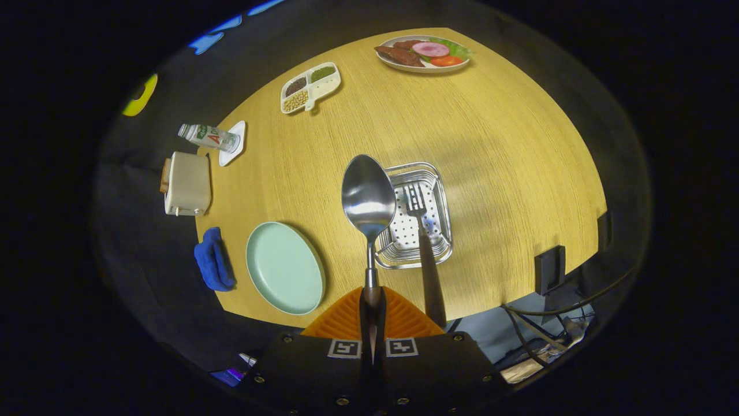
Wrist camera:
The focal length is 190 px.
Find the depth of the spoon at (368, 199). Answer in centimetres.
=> Roughly 14.0 cm.
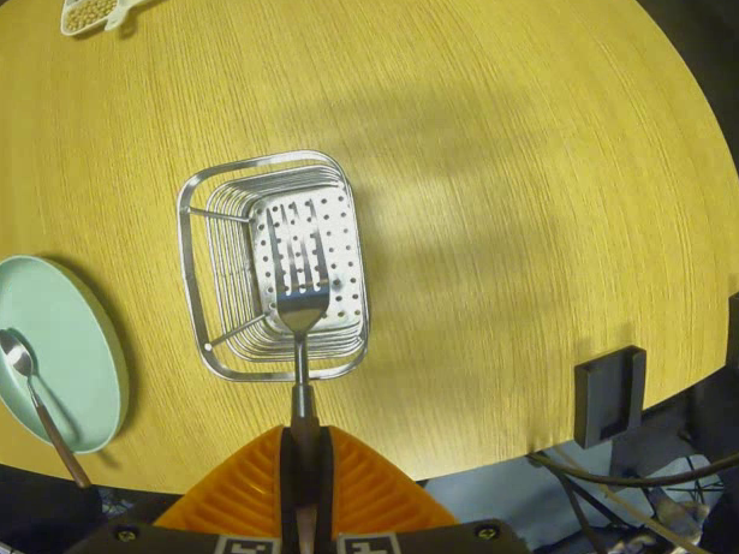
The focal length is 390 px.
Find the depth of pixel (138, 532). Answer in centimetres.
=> Roughly 5.7 cm.
